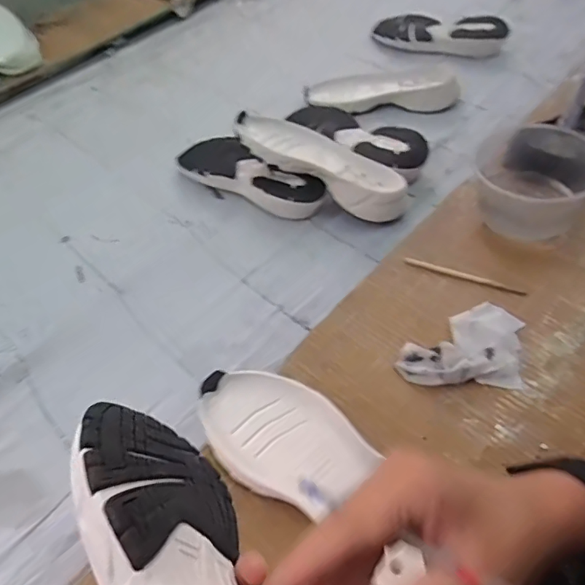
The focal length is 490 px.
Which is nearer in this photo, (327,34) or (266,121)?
(266,121)

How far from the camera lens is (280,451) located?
407mm

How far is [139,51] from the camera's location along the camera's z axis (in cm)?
101.7

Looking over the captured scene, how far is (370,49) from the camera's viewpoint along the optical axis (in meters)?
0.928

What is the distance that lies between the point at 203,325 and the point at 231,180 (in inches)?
9.19

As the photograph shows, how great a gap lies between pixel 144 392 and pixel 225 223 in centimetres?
26.1

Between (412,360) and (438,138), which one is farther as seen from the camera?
(438,138)

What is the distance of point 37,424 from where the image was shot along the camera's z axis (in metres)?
0.512

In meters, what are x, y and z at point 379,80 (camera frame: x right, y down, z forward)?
(0.149, -0.363, 0.836)

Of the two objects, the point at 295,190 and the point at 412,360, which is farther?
the point at 295,190

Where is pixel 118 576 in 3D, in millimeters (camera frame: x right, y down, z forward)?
(-77, 126, 216)

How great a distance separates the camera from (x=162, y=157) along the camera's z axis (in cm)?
77.9

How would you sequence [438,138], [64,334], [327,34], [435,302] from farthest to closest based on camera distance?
[327,34] > [438,138] > [64,334] > [435,302]

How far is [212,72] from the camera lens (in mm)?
971

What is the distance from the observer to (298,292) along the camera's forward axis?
0.580 m

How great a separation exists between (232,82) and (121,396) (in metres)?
0.680

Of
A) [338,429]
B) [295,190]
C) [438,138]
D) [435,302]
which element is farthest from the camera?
[438,138]

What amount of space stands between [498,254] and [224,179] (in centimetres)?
37.6

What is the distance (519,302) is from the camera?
0.502 metres

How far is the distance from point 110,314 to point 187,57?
25.75 inches

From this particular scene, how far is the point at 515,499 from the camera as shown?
0.227 m

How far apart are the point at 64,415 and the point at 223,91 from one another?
67.7 centimetres

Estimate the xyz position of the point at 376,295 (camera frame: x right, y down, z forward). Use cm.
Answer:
(9.0, 0.3, 52.2)
